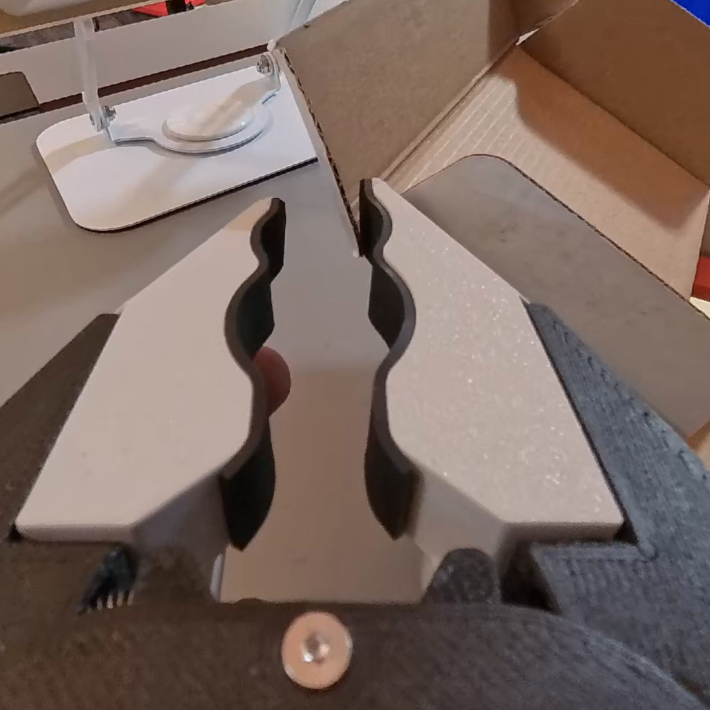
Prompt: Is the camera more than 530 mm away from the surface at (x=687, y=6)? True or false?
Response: false

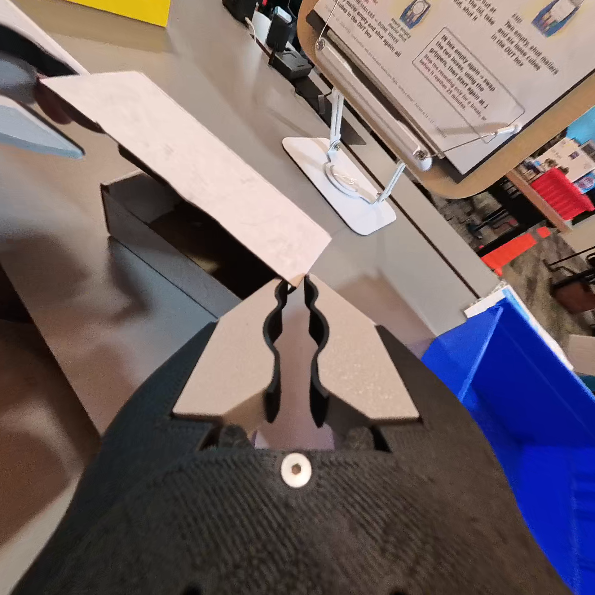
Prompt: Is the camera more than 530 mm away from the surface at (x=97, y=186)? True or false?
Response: false

